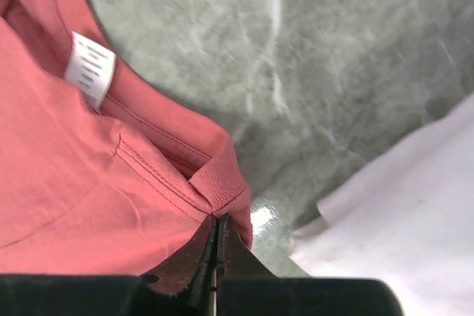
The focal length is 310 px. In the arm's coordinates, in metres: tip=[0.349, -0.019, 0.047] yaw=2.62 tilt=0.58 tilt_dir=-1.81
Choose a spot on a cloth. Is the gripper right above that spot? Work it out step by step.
Cloth: at (394, 226)
Where the gripper would land: (233, 196)
Offset right in the image ≈ 0.079 m
Offset up in the image ≈ 0.004 m
Image right, in the arm's axes = (cos(yaw), sin(yaw)) = (cos(2.62), sin(2.62)) = (-0.867, 0.498)
Image up, in the arm's axes = (-sin(yaw), cos(yaw)) = (-0.498, -0.867)
Move = offset right · image right + offset up · image up = 0.079 · (-0.867, 0.498) + 0.004 · (-0.498, -0.867) = (-0.070, 0.036) m
Goal = tip + move = (0.349, -0.019) + (-0.070, 0.036) = (0.279, 0.017) m
Length of the move = √((-0.070)² + 0.036²) = 0.079 m
Lined up (within 0.02 m)? 0.079 ≥ 0.02, so no
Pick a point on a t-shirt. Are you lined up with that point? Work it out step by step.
T-shirt: at (84, 191)
Where the gripper would land: (233, 196)
Offset right in the image ≈ -0.097 m
Offset up in the image ≈ 0.000 m
Image right, in the arm's axes = (cos(yaw), sin(yaw)) = (cos(2.62), sin(2.62)) = (-0.867, 0.498)
Image up, in the arm's axes = (-sin(yaw), cos(yaw)) = (-0.498, -0.867)
Move = offset right · image right + offset up · image up = -0.097 · (-0.867, 0.498) + 0.000 · (-0.498, -0.867) = (0.084, -0.048) m
Goal = tip + move = (0.349, -0.019) + (0.084, -0.048) = (0.433, -0.067) m
Length of the move = √(0.084² + (-0.048)²) = 0.097 m
Lined up (within 0.02 m)? 0.097 ≥ 0.02, so no
